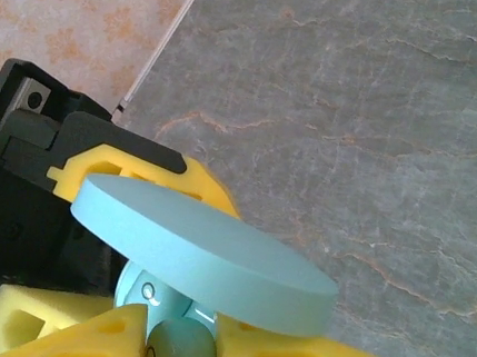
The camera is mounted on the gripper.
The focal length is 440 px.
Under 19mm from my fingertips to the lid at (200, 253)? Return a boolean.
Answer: false
